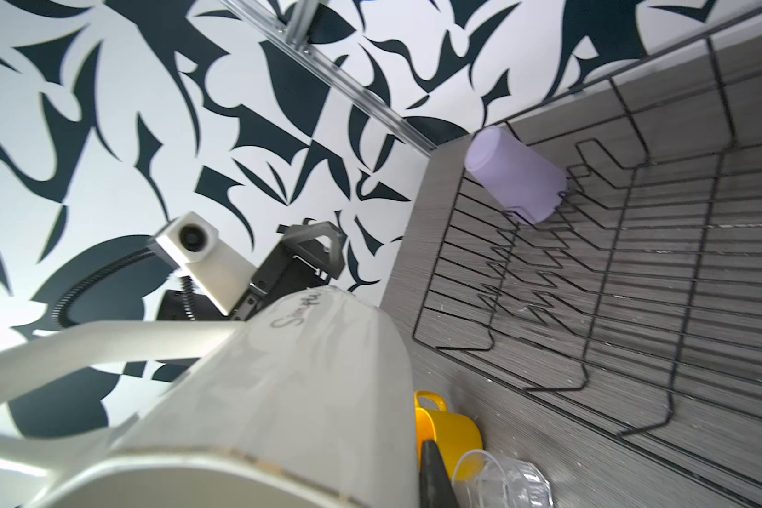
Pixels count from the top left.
Would tapping the lilac tumbler from the right move it closer to the middle of the image?
Answer:
yes
For the shortest reach from an image edge to the lilac tumbler, should the arm enter from the left or right edge?
Answer:
right
